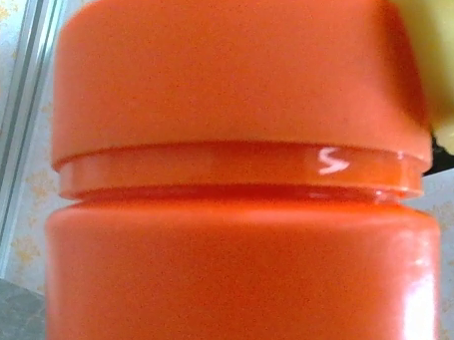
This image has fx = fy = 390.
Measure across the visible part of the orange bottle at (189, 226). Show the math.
Actual size ≈ 5.4 cm
Edges: (47, 226), (436, 226)
Size in pixels = 436 - 47 = 389 px
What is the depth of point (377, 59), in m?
0.047
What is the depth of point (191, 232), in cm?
4.5
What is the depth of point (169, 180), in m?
0.048
